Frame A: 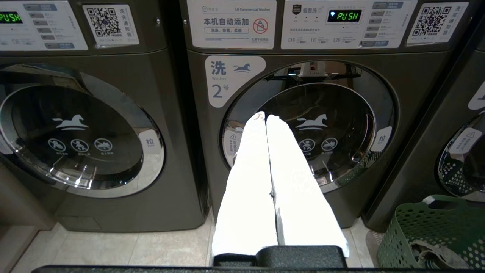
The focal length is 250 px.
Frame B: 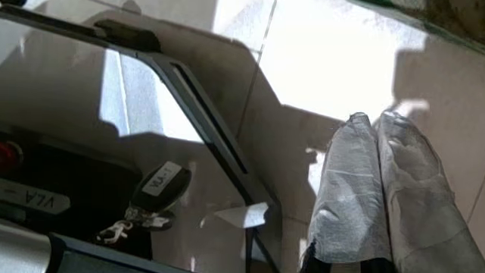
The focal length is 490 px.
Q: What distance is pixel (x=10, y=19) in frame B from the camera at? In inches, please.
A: 18.4
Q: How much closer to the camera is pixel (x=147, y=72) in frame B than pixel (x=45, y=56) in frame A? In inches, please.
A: 6.1
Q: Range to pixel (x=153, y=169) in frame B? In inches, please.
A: 18.5
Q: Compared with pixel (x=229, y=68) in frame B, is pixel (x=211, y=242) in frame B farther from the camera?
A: No.
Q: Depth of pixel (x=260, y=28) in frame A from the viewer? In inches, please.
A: 21.9
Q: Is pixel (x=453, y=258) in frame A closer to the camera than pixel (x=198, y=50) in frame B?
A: No.
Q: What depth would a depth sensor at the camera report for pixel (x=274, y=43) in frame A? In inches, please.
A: 22.7
